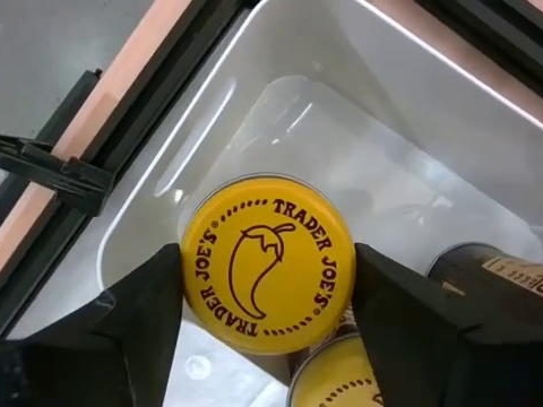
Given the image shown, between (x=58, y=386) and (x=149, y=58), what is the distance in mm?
182

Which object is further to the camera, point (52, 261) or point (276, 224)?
point (52, 261)

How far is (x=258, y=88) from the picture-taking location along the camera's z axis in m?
0.19

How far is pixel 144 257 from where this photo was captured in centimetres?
16.3

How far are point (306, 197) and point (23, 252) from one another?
18.6cm

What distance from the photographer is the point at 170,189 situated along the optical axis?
159 millimetres

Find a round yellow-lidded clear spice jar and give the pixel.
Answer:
(266, 263)

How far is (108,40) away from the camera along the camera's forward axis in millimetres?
1012

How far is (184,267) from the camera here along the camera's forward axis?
9.7 cm

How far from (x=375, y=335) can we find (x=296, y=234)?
0.03m

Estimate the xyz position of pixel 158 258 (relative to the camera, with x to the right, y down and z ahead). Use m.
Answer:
(-0.028, 0.014, 0.091)

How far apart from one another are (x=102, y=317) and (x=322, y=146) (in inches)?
6.25

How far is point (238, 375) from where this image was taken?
0.717 feet

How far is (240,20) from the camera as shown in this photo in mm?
195

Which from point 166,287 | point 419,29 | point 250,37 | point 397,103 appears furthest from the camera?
point 419,29

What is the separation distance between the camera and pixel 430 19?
0.20 meters

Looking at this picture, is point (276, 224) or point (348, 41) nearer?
point (276, 224)

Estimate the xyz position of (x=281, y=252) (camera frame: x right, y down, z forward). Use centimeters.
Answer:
(0.2, 1.3, 9.9)
